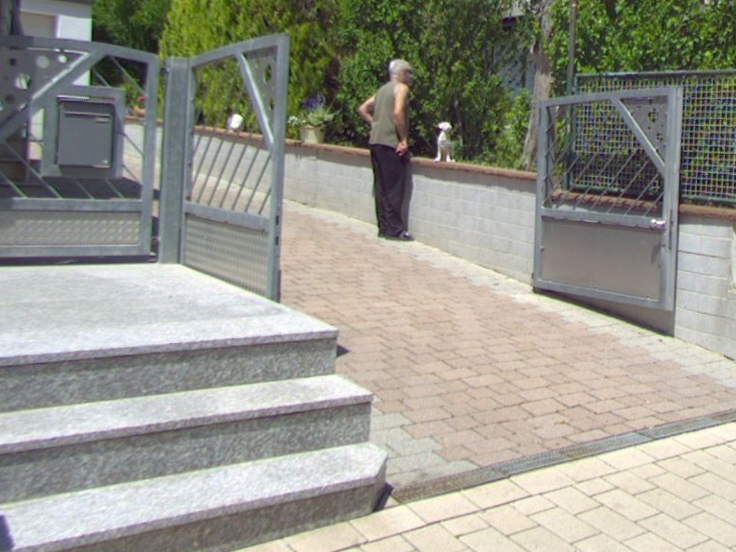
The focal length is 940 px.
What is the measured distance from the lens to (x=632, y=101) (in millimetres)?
6268

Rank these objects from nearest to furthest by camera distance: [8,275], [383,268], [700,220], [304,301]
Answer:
[8,275]
[700,220]
[304,301]
[383,268]

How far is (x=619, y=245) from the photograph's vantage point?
6435mm

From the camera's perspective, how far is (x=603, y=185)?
6755mm

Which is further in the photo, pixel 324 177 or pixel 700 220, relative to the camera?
pixel 324 177

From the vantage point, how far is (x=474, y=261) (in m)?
7.99

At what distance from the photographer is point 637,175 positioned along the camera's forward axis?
6573 mm

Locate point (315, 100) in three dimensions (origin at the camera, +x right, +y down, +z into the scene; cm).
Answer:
(-57, -188, 1064)

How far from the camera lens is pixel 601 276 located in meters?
6.60

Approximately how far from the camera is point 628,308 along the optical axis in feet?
21.5

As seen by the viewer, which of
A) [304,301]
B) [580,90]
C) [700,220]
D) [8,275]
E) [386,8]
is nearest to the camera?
[8,275]

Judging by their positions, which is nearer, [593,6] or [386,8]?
[593,6]

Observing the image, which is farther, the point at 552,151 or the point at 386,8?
the point at 386,8

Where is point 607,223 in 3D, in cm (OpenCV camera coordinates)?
(169, -35, 648)

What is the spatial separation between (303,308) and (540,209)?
208 cm

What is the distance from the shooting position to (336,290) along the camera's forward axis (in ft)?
21.9

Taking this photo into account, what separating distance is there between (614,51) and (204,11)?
7695 mm

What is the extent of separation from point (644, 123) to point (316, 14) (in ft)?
22.7

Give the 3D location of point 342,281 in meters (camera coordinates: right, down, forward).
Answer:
(-0.17, 0.03, 6.95)

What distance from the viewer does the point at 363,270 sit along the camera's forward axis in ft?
24.0

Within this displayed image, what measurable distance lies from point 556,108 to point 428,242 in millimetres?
1877

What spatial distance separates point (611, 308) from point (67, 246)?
3566mm

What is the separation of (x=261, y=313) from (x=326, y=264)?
4.98 feet
